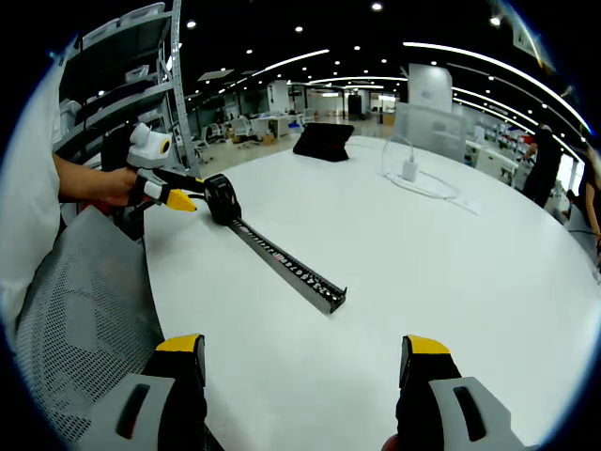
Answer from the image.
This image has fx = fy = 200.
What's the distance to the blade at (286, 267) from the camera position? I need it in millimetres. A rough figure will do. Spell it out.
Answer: Two hundred thirty-one millimetres
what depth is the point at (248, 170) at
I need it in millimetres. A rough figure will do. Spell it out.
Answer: Five hundred sixty-two millimetres
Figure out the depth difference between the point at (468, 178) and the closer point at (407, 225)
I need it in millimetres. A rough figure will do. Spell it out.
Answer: One hundred seventy-two millimetres
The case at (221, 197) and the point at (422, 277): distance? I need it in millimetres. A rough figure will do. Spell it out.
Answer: Three hundred thirty millimetres
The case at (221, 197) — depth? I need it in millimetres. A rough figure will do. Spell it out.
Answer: Three hundred twenty millimetres
